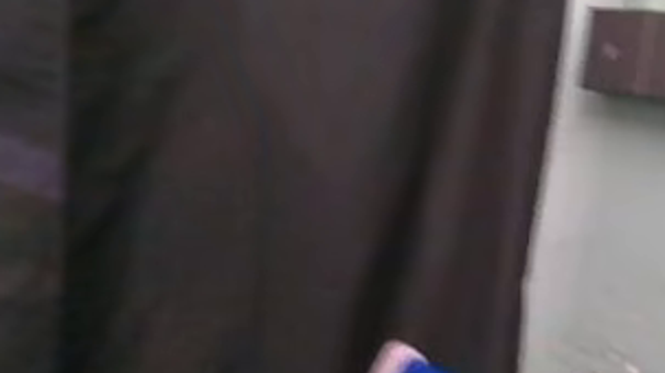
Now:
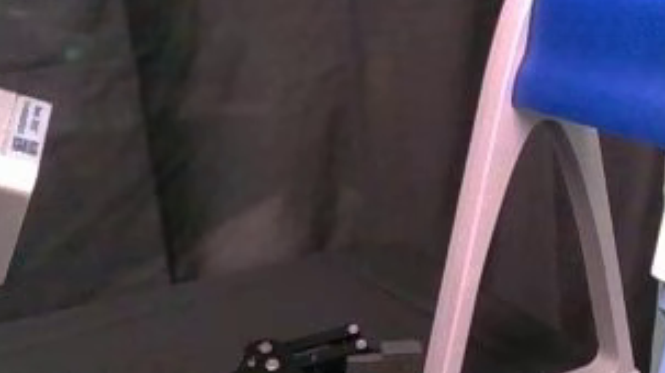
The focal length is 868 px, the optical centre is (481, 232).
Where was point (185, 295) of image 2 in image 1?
out of view
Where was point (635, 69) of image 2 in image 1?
out of view
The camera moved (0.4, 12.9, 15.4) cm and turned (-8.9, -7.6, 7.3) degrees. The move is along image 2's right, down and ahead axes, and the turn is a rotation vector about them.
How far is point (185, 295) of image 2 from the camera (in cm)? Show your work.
Same point in image 1: out of view, so can't triangulate
Depth by eye: about 74.2 cm
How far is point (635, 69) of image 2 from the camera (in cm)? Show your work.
Same point in image 1: out of view, so can't triangulate
Depth by eye: about 39.7 cm
